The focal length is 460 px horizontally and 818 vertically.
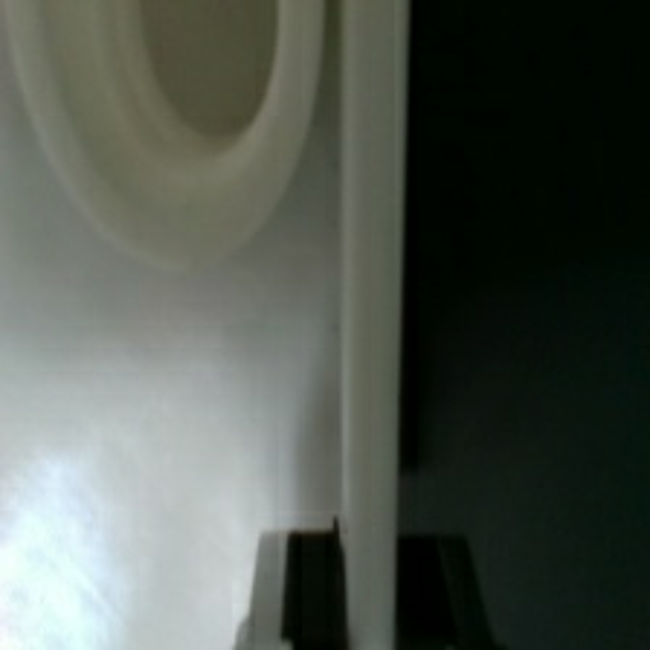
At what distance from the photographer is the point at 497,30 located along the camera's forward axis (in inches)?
3.71

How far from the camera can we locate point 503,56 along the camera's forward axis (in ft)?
0.312

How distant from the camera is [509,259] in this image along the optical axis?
103 mm
